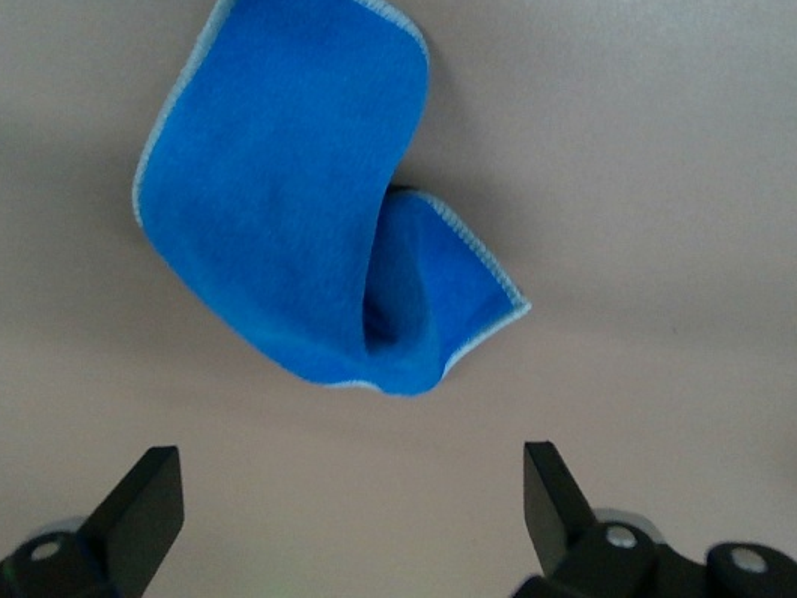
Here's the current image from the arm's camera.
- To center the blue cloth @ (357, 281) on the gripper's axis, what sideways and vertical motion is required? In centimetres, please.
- left: 0.1 cm and up: 4.0 cm
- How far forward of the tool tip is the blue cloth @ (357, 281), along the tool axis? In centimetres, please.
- 4.3 cm
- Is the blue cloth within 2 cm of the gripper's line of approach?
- no
